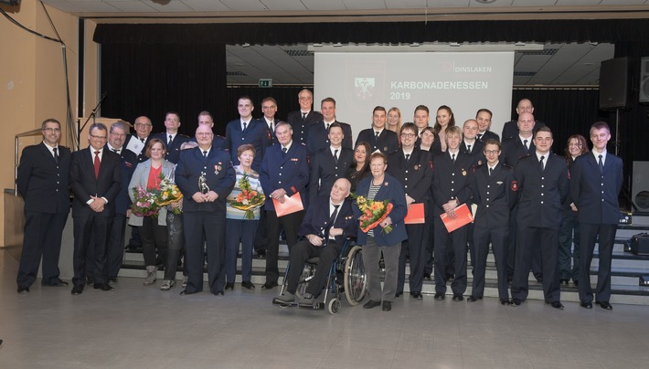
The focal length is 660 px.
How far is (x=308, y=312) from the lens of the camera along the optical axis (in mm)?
5668

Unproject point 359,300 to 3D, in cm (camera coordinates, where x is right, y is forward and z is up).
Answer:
(33, 614, -109)

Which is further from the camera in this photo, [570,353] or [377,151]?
[377,151]

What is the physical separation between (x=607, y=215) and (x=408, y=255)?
2.09 metres

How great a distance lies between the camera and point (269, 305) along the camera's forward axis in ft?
19.5

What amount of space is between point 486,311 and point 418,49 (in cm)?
518

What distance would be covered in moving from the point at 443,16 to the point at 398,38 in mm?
716

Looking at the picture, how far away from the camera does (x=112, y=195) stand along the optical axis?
668 cm

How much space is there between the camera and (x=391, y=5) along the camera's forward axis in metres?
9.27

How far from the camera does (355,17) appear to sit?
985cm

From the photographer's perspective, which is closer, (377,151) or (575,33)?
(377,151)

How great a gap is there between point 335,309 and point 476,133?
2506 millimetres

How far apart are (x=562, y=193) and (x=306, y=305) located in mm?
2728

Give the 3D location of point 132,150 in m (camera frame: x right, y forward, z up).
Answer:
(-2.20, 7.53, 0.39)

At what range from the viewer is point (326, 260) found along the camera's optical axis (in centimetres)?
560

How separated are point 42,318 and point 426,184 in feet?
11.9

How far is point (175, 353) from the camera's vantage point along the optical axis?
4305 millimetres

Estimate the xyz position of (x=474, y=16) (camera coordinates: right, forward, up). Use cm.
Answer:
(219, 956, 244)

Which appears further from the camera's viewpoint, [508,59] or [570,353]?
[508,59]

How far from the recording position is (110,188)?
263 inches

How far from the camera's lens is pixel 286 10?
9641 mm

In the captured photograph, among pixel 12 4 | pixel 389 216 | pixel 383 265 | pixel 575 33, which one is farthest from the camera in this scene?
pixel 575 33

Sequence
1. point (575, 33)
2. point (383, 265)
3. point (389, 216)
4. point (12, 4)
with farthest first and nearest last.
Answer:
1. point (575, 33)
2. point (383, 265)
3. point (389, 216)
4. point (12, 4)
